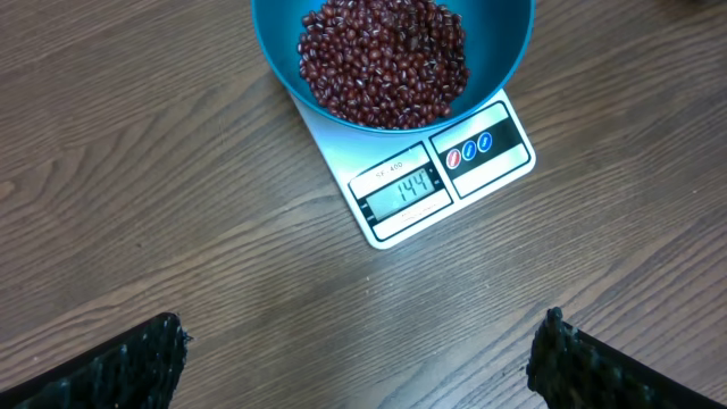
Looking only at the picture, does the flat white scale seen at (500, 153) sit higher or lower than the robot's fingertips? higher
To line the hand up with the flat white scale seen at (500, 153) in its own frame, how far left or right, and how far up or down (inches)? right by 4.3 inches, down by 0.8 inches
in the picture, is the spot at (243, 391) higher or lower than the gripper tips lower
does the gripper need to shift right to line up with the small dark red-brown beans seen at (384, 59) yes
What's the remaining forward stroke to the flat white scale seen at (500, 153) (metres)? 0.212 metres
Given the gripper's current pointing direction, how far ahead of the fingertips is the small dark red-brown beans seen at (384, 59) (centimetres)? 20.3 centimetres
